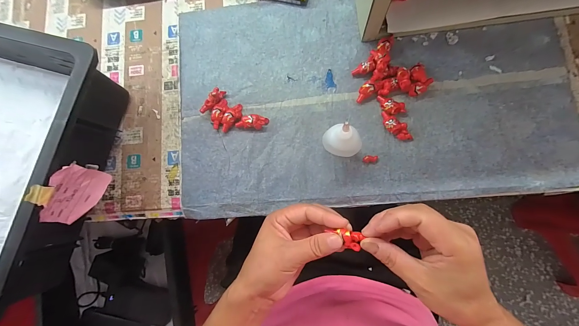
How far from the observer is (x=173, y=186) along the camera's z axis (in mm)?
339

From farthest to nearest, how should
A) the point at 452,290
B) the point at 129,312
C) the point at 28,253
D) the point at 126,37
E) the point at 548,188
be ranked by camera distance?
the point at 129,312 > the point at 126,37 > the point at 548,188 > the point at 28,253 > the point at 452,290

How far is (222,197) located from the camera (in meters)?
0.33

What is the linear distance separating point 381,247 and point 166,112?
0.33 meters

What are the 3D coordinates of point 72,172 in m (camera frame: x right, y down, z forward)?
(-0.245, 0.011, 0.281)

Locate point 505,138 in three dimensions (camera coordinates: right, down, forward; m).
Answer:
(0.264, -0.030, 0.305)

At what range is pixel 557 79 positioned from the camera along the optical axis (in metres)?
0.31

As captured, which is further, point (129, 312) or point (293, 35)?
point (129, 312)

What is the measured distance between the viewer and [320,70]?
13.40 inches

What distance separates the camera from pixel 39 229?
10.59 inches

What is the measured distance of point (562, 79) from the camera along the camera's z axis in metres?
0.31

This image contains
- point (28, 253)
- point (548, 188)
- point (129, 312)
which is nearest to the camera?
point (28, 253)

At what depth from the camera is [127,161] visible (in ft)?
1.15

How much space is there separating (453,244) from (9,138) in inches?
22.18

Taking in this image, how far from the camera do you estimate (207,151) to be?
1.119 ft

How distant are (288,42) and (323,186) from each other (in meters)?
0.21

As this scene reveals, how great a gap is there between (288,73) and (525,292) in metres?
1.17

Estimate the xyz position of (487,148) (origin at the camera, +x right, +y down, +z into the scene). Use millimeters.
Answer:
(242, -18, 305)

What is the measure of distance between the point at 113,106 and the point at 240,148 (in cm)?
18.1

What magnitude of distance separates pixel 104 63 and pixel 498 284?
1.31m

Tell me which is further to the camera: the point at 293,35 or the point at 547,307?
the point at 547,307

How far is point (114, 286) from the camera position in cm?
57.1

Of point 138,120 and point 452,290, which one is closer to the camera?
point 452,290
